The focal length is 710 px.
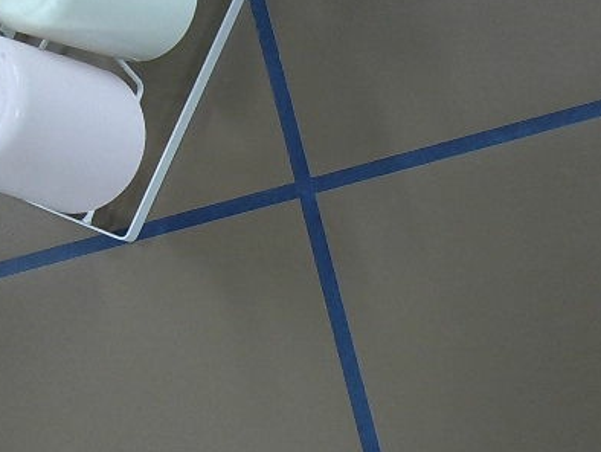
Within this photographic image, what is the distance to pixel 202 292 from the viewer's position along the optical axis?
434mm

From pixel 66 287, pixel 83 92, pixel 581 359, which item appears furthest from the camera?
pixel 66 287

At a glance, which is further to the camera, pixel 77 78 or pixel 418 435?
pixel 418 435

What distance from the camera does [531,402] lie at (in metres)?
0.400

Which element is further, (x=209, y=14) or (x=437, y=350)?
(x=209, y=14)

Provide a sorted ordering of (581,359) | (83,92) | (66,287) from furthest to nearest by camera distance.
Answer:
(66,287), (581,359), (83,92)

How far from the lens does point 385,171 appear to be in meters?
0.429

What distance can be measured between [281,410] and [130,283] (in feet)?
0.394

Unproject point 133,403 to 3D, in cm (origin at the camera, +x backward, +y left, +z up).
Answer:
(-43.1, 10.0, -10.7)

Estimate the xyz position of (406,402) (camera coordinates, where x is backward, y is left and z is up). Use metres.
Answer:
(-0.409, -0.062, -0.103)

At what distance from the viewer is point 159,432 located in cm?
42.6

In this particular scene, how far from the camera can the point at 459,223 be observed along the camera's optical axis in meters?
0.418

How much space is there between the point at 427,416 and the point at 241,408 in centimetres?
11.0

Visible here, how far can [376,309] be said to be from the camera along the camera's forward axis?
1.373 ft

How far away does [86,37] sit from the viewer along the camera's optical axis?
1.071 ft

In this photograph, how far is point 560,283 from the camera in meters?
0.406

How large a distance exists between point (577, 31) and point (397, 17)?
0.109 m

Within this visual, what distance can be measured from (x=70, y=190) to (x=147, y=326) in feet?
0.418

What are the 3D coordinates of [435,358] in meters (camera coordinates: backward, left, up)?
(-0.410, -0.079, -0.077)

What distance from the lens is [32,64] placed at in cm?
29.6

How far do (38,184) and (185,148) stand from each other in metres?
0.137

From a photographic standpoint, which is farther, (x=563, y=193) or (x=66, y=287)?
(x=66, y=287)

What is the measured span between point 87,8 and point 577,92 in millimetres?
279
